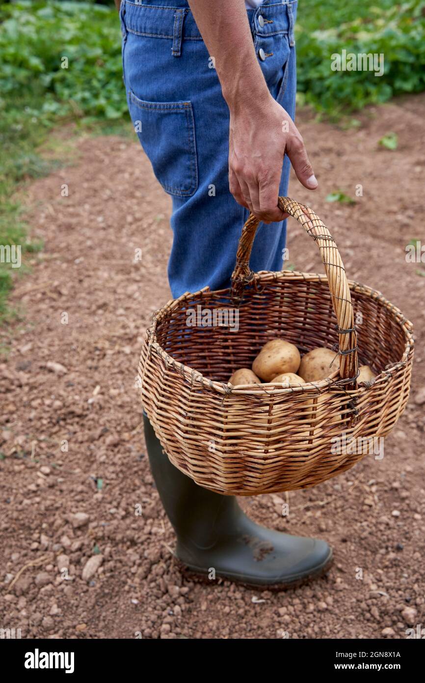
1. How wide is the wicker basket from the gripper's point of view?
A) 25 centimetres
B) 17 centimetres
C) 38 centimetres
C) 38 centimetres
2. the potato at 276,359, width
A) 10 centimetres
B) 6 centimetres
B) 6 centimetres
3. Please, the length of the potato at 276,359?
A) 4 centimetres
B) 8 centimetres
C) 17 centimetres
B) 8 centimetres
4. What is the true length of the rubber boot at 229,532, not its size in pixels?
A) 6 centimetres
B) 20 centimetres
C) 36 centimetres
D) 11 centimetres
C) 36 centimetres
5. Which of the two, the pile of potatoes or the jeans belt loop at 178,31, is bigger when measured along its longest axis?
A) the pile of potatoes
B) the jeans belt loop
A) the pile of potatoes
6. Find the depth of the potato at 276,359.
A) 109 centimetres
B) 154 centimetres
B) 154 centimetres
